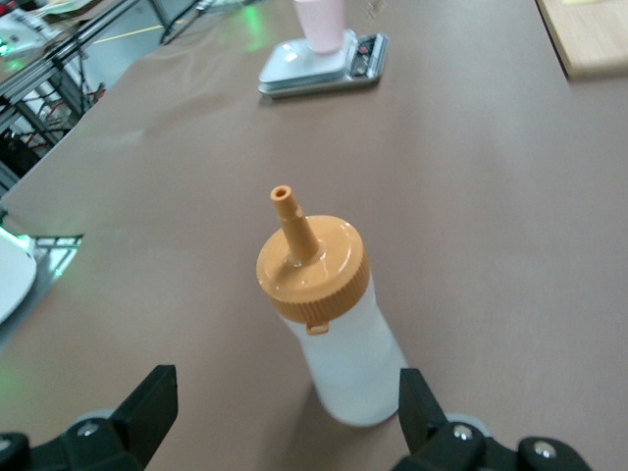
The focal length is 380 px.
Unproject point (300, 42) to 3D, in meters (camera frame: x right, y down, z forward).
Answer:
(-0.027, -0.343, 0.665)

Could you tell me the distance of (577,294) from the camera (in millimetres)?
293

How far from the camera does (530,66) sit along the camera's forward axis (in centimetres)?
50.9

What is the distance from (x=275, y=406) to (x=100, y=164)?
54.8 centimetres

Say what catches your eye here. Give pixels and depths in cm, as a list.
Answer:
- cup (320, 20): 56.9 cm
- bottle (339, 328): 18.1 cm

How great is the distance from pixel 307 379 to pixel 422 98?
408mm

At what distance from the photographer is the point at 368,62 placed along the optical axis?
59.2 centimetres

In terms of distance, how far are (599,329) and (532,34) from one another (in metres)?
0.482

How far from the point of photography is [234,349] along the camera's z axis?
13.39 inches

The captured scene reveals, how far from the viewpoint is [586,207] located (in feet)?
1.122

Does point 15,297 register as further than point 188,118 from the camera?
No

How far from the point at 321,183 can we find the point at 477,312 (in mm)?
236

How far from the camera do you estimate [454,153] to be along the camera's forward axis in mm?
434

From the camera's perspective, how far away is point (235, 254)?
1.375ft

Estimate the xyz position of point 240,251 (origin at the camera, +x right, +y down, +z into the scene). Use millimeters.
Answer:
(-83, 16, 420)

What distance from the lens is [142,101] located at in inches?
30.62

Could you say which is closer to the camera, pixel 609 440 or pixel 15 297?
pixel 609 440
